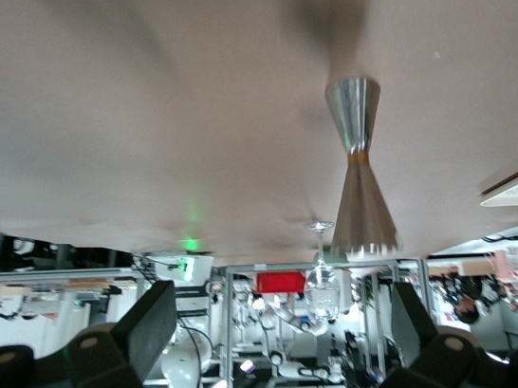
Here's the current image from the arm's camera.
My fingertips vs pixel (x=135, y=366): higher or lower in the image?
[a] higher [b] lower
a
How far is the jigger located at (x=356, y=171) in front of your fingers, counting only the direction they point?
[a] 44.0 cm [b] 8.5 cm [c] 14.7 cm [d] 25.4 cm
b
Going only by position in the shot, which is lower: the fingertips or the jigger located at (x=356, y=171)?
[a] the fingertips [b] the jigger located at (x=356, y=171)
a
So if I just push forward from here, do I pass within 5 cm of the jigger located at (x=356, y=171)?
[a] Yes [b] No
b
